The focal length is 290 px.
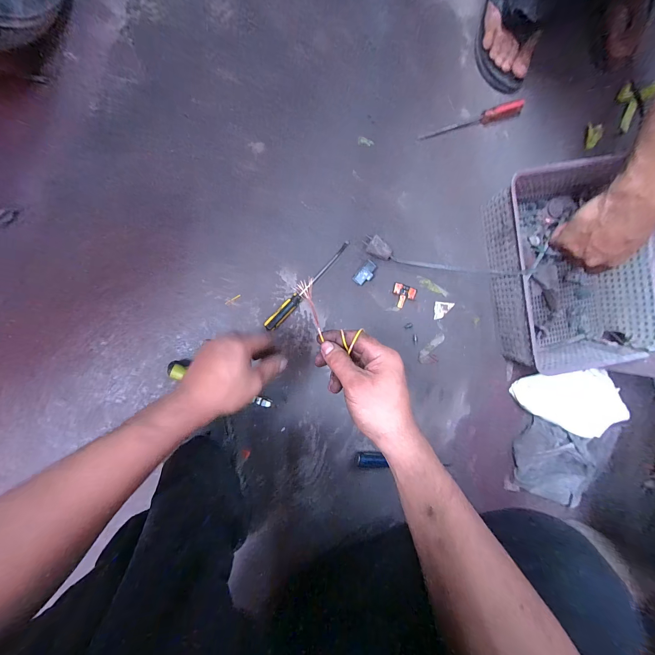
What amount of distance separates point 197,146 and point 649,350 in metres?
0.867

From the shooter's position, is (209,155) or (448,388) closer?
(209,155)

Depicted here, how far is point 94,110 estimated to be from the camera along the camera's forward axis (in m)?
0.450

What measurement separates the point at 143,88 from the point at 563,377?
3.244 ft

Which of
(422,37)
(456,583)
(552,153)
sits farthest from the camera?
(552,153)

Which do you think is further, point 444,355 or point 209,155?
point 444,355

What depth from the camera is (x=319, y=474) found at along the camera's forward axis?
1.763 feet

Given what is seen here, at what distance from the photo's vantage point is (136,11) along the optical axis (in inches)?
18.05

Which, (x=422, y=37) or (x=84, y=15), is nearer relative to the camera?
(x=84, y=15)

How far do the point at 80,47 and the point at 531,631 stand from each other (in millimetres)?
880

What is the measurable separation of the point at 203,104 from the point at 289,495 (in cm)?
70.0

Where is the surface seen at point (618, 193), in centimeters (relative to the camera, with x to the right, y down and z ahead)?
(34.1, -15.7, 33.4)

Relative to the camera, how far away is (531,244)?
55.8 centimetres

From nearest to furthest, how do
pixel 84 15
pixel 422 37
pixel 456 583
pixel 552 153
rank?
pixel 456 583, pixel 84 15, pixel 422 37, pixel 552 153

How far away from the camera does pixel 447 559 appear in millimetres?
238

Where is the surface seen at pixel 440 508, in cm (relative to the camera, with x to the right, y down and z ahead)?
(9.7, 15.6, 24.5)

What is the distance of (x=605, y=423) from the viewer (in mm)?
607

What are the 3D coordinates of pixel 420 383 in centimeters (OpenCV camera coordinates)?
(18.2, 11.0, 56.0)

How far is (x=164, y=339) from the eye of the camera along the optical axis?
19.00 inches

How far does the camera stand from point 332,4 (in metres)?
0.491

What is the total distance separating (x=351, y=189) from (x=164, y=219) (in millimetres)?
328

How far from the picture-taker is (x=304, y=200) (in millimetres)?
512

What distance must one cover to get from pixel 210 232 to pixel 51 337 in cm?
30.7
